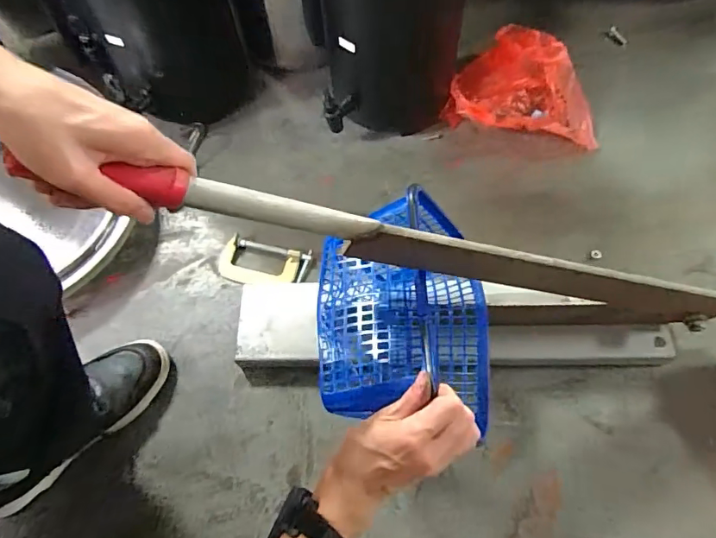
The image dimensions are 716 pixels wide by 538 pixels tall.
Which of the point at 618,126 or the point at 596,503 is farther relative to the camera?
the point at 618,126

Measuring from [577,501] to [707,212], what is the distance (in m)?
0.503

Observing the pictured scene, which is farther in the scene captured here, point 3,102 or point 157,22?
point 157,22

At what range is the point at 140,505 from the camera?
2.063 feet

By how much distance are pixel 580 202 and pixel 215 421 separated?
2.187 ft

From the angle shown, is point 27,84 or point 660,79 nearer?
point 27,84

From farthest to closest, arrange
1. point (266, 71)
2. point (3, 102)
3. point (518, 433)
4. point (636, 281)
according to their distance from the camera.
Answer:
1. point (266, 71)
2. point (518, 433)
3. point (636, 281)
4. point (3, 102)

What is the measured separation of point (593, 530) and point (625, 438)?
0.410 ft

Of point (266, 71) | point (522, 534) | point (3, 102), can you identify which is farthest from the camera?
point (266, 71)

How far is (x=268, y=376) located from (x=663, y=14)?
3.566 feet

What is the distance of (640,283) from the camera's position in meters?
0.529

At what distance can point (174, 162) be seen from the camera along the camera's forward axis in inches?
14.52

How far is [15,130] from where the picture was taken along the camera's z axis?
309mm

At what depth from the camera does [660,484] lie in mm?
604

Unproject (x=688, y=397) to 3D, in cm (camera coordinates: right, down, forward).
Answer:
(44.2, 17.2, 64.5)

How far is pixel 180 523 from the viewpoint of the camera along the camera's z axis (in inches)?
23.94

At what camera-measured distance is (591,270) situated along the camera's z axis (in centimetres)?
50.3

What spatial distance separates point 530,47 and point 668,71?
312 millimetres

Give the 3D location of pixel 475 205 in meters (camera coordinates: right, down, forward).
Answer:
(0.203, -0.109, 0.836)

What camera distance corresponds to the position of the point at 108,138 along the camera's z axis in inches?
13.00

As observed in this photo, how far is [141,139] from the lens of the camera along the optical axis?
1.131ft

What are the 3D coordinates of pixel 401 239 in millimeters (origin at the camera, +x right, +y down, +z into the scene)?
(40, -27, 447)

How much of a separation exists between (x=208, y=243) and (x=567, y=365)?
22.87 inches
